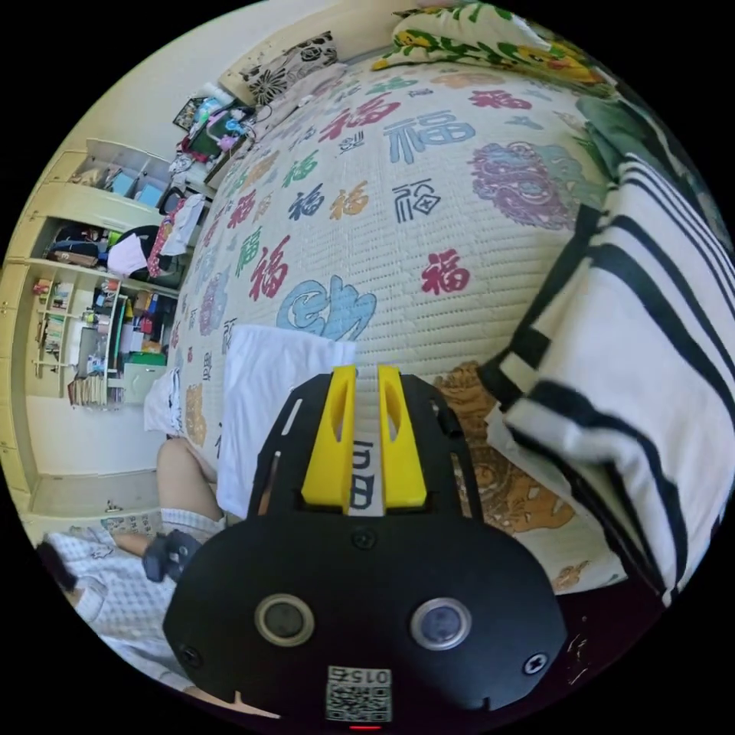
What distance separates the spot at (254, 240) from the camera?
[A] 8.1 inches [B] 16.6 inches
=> [B]
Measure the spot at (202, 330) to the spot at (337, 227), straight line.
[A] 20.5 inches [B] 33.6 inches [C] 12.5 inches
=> [A]
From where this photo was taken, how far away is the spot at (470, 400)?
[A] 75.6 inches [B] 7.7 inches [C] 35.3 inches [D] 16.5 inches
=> [B]
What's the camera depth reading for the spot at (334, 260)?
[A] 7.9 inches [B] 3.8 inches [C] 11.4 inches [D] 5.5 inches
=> [C]
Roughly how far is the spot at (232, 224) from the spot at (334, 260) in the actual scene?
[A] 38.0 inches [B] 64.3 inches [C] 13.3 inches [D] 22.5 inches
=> [D]
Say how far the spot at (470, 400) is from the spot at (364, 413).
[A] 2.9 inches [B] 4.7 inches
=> [B]
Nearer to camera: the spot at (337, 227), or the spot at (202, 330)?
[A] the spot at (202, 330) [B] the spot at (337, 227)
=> [B]
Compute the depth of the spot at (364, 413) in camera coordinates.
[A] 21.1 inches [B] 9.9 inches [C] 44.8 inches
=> [B]
